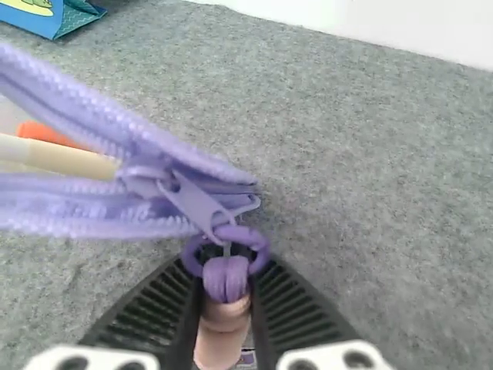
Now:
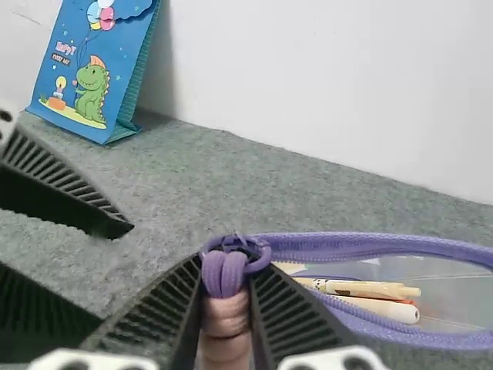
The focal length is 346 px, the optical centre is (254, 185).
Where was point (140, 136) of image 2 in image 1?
[104, 22]
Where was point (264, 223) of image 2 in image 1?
[280, 146]
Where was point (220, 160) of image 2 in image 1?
[215, 52]
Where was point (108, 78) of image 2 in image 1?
out of view
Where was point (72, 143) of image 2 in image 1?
[16, 41]
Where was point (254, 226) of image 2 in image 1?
[265, 150]
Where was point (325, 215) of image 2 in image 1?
[365, 127]
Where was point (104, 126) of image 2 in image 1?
[50, 12]
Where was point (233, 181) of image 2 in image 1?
[233, 83]
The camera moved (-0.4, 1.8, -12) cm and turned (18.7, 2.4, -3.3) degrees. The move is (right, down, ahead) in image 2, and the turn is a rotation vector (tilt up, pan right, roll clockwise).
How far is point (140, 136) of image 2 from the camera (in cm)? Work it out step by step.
In image 1: (104, 22)
Lens distortion: small
Corrected for the turn = (104, 22) rotated by (-18.7, -2.4, 3.3) degrees = (107, 136)
Parallax in x = 107 − 140 = -33 px
Pixels from centre = 107 − 254 = -147 px
Depth = (focal length × move right − pixels from centre × move ahead) / parallax = (346 × (-0.4) − (-147) × (-12)) / (-33) = (-138.4 − 1764) / (-33) = -1902.4 / (-33) = 57.6 cm
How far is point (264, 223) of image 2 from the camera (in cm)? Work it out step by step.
In image 1: (280, 146)
Lens distortion: small
Corrected for the turn = (280, 146) rotated by (-18.7, -2.4, 3.3) degrees = (265, 261)
Parallax in y = 261 − 223 = 38 px
Pixels from centre = 261 − 185 = 76 px
Depth = (focal length × move down − pixels from centre × move ahead) / parallax = (346 × 1.8 − 76 × (-12)) / 38 = (622.8 − (-912)) / 38 = 1534.8 / 38 = 40.4 cm
